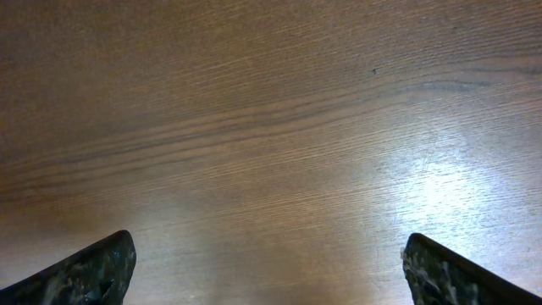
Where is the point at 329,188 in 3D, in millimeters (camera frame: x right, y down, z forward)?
(57, 35, 262)

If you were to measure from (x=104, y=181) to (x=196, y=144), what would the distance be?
0.355 ft

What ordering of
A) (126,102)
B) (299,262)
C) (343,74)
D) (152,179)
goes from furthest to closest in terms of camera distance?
1. (299,262)
2. (152,179)
3. (126,102)
4. (343,74)

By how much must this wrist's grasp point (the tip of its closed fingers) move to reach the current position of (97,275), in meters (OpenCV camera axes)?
(-0.047, 0.000, -0.019)

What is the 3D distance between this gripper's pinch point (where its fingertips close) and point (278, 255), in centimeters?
21.7

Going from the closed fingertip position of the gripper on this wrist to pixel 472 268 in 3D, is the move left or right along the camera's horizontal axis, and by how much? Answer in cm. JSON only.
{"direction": "right", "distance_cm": 5.1}

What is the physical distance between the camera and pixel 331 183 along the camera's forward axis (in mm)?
259

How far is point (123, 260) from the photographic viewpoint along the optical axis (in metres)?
0.088

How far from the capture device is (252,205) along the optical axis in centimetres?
27.4

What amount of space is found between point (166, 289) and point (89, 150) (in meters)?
0.187

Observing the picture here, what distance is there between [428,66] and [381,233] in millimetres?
163

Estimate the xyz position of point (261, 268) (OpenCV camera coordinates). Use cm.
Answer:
(-0.8, 13.1, 30.7)

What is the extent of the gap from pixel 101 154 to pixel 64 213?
9.3 cm

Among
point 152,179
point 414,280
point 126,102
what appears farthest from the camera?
point 152,179

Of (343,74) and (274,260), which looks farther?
(274,260)

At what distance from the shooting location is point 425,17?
201 millimetres

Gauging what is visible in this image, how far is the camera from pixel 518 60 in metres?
0.209

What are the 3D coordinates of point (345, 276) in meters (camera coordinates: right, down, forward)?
(0.086, 0.139, 0.304)

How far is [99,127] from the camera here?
252 millimetres

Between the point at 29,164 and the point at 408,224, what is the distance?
1.260ft

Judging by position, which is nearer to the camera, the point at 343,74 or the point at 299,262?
the point at 343,74

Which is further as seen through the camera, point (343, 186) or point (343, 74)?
point (343, 186)

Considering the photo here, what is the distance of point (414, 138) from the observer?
0.778 ft

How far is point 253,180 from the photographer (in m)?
0.263

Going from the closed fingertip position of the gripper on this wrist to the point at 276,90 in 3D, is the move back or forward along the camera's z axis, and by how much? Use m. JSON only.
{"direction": "forward", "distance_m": 0.134}

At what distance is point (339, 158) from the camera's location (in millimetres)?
249

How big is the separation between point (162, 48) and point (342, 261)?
0.891 feet
